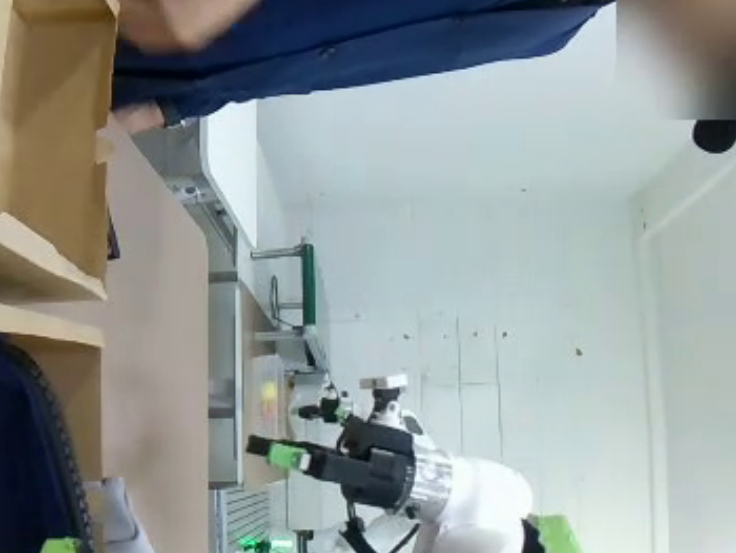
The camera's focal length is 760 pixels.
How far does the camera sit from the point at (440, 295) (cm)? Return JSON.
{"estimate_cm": 387.3}
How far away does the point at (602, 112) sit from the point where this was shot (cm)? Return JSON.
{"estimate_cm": 334.1}
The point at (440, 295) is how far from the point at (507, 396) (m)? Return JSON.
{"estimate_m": 0.613}
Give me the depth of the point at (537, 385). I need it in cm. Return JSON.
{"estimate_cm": 374.3}
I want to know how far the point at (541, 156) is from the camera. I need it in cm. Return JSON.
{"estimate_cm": 369.0}
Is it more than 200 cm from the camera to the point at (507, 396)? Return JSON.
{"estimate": true}
